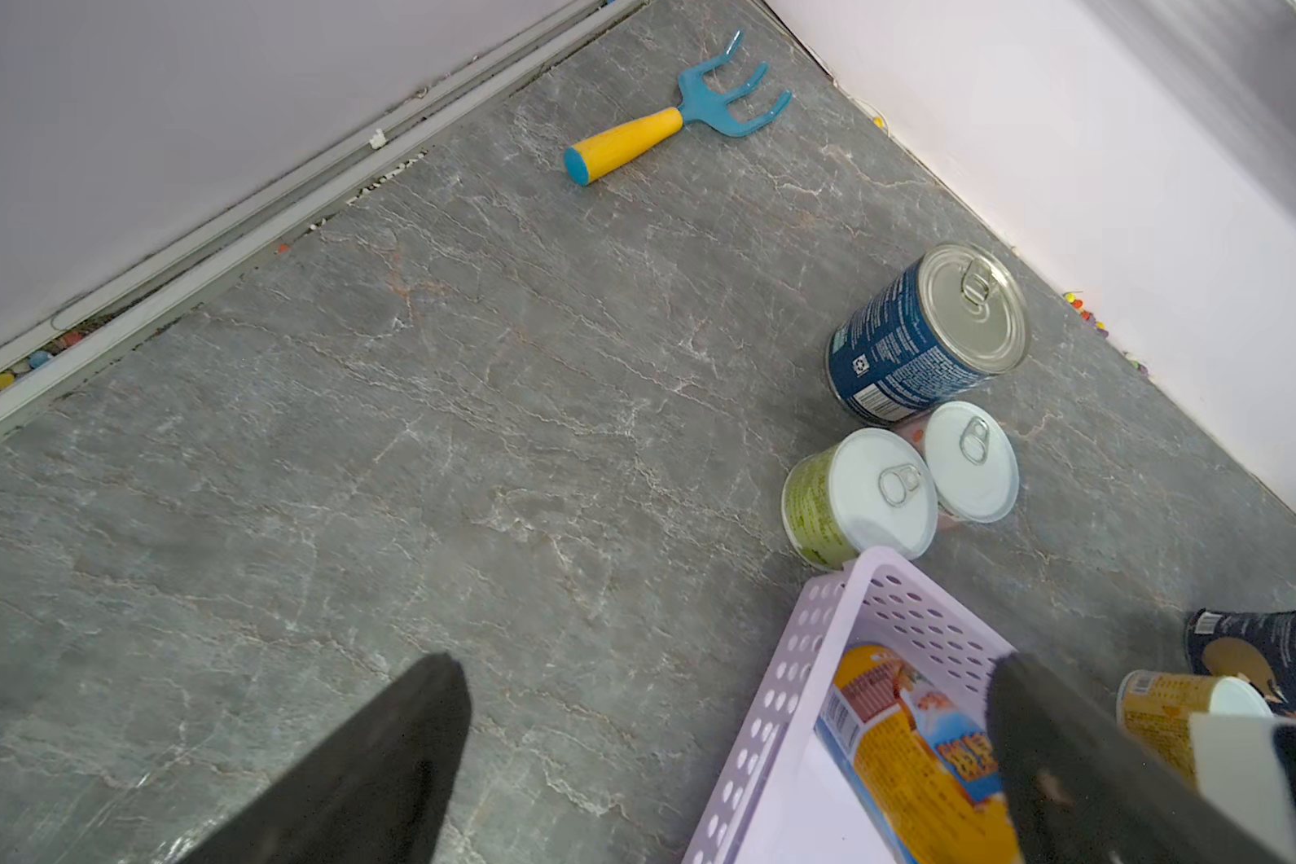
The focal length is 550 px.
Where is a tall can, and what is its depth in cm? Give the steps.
Pixel: (936, 335)
Endpoints: (896, 278), (952, 396)
Size in the image = √((952 - 896)² + (396 - 278)²) = 131 px
Actual size ≈ 7.7 cm
Distance = focal length · actual size / size in the image = 550 · 7.7 / 131 = 32.3 cm
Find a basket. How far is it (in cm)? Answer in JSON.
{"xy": [882, 603], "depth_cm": 31.3}
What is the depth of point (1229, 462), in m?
0.56
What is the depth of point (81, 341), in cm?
28.2
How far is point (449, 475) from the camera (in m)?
0.30
